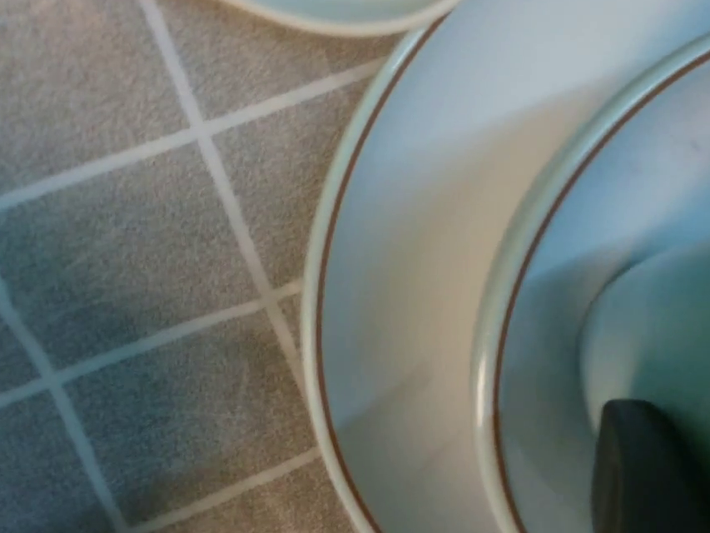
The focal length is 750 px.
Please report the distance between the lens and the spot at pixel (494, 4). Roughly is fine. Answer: about 14 cm
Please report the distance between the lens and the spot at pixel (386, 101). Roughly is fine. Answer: about 14 cm
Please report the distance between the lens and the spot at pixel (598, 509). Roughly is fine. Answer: about 11 cm
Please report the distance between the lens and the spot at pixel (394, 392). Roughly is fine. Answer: about 15 cm
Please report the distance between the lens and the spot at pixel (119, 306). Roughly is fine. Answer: about 15 cm
